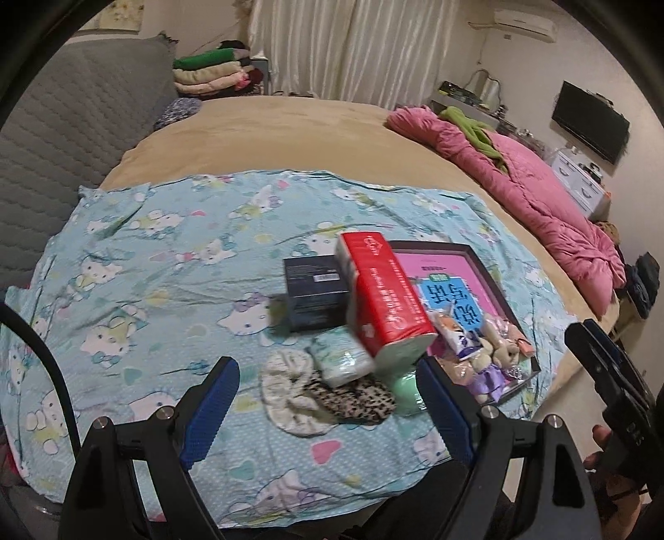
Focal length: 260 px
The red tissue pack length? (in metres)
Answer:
around 0.203 m
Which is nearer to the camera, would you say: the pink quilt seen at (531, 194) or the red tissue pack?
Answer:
The closer one is the red tissue pack.
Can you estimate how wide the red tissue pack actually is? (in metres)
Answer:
Looks like 0.089 m.
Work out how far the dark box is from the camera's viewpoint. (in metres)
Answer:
0.317 m.
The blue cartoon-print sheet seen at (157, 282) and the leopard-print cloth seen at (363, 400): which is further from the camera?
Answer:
The more distant is the blue cartoon-print sheet.
